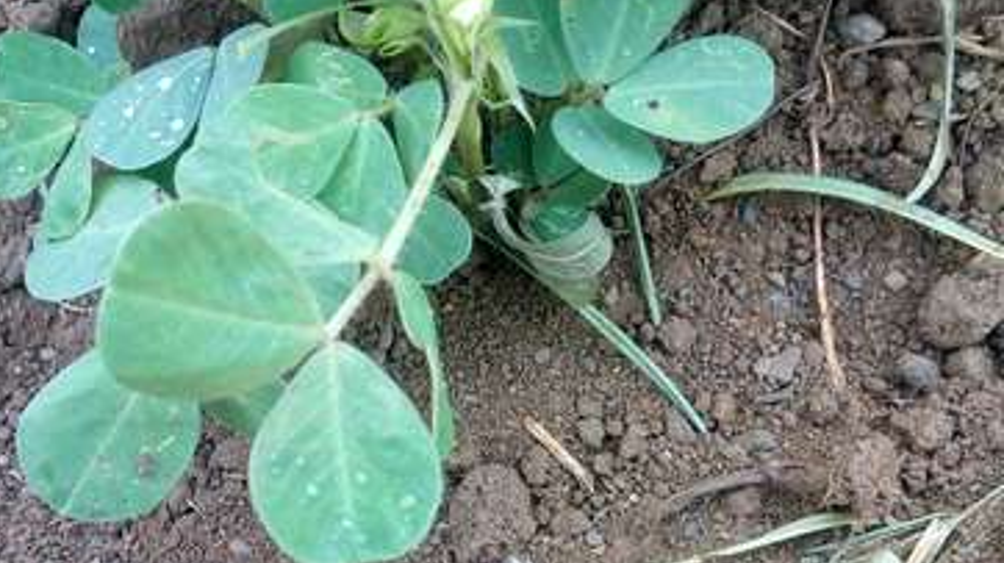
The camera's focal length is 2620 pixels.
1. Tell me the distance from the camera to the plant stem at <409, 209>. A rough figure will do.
47 cm
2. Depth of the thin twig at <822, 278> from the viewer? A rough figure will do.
58 cm
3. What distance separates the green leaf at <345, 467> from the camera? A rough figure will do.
45 cm
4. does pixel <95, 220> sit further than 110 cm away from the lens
No
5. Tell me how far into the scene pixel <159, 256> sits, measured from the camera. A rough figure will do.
43 cm
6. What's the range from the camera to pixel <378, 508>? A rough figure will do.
45 cm
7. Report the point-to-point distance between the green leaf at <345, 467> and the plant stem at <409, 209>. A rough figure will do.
5 cm
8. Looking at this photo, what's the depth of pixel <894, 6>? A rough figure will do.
59 cm
